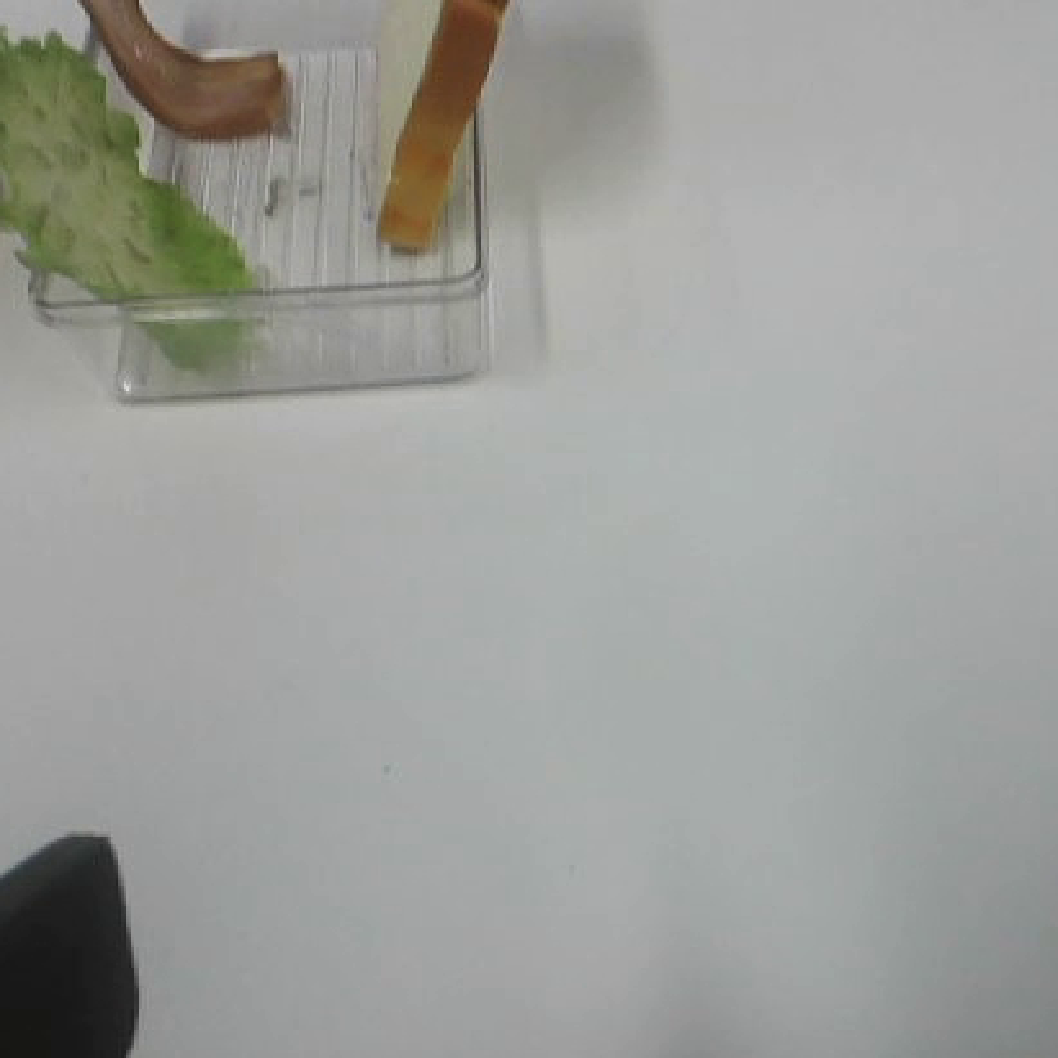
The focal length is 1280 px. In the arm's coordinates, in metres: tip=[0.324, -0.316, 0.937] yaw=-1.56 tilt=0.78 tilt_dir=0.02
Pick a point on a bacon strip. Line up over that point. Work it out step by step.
Bacon strip: pixel (189, 78)
Spot straight below the gripper: (581, 1046)
Gap right in the picture ≈ -0.138 m
Gap up in the picture ≈ 0.330 m
Picture right, in the arm's axes = (cos(yaw), sin(yaw)) = (cos(-1.56), sin(-1.56)) = (0.011, -1.000)
Picture up, in the arm's axes = (-sin(yaw), cos(yaw)) = (1.000, 0.011)
Move = gap right * picture right + gap up * picture up = -0.138 * (0.011, -1.000) + 0.330 * (1.000, 0.011) = (0.328, 0.142) m
New position = tip + move = (0.324, -0.316) + (0.328, 0.142) = (0.652, -0.174) m
Length of the move = sqrt(0.328^2 + 0.142^2) = 0.357 m
Lined up already (within 0.02 m)? 0.357 >= 0.02, so no
